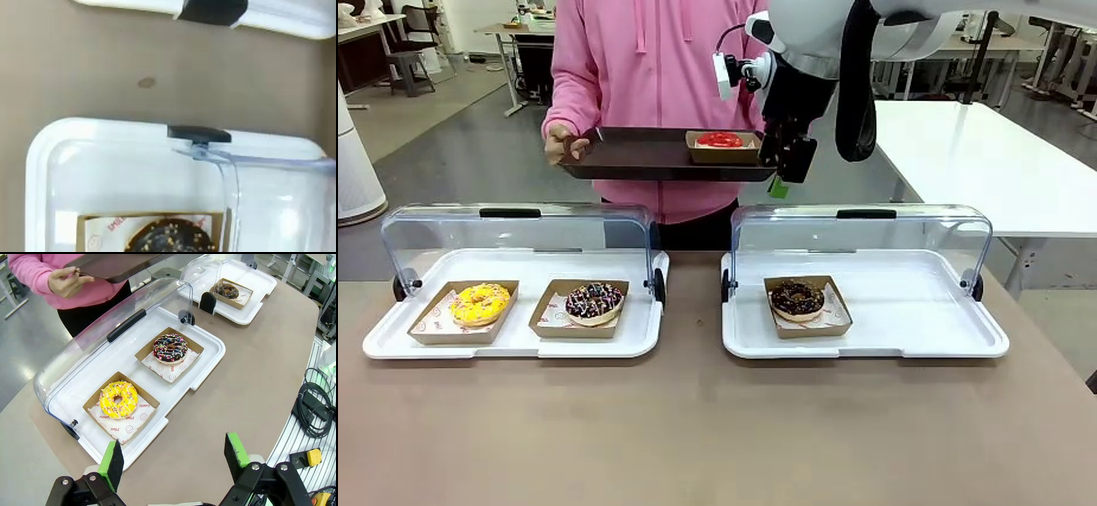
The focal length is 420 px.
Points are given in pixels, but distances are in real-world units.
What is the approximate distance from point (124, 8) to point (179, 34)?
2.47 inches

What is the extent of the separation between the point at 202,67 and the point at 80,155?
148mm

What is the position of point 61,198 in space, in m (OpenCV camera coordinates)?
(-0.102, 0.067, 0.386)

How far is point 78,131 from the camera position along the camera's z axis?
0.374 meters

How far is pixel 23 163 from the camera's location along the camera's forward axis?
39.1 centimetres

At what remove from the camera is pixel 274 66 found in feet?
1.413

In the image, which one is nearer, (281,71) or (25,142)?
(25,142)

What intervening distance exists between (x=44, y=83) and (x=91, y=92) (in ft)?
0.154

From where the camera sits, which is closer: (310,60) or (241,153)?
(241,153)

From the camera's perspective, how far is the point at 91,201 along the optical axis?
39.0 centimetres

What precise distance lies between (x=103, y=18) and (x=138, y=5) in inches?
1.65

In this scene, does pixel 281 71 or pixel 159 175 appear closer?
pixel 159 175

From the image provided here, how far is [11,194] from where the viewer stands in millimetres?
390

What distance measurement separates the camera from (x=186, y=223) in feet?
1.269

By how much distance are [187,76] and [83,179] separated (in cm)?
14.3

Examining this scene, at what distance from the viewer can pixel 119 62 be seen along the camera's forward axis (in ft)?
1.328

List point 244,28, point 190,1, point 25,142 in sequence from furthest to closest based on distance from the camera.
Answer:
point 244,28 > point 25,142 > point 190,1

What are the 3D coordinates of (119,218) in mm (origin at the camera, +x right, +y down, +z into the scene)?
(-47, 88, 392)

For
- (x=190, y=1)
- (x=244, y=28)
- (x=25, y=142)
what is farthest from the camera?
(x=244, y=28)

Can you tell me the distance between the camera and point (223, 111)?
0.422m

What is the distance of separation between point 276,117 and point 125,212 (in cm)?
18.5

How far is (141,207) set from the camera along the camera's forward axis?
397mm

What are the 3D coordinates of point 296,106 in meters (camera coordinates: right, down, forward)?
(0.137, -0.023, 0.436)
